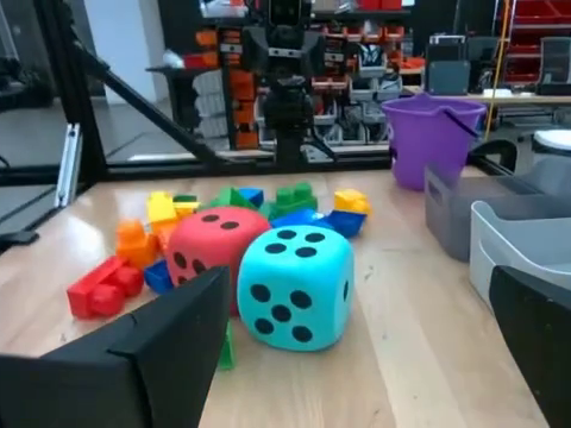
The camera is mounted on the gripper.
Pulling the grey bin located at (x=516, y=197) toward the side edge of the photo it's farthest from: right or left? left
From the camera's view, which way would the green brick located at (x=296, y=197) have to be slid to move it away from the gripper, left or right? left
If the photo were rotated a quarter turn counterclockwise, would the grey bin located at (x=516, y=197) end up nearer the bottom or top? top
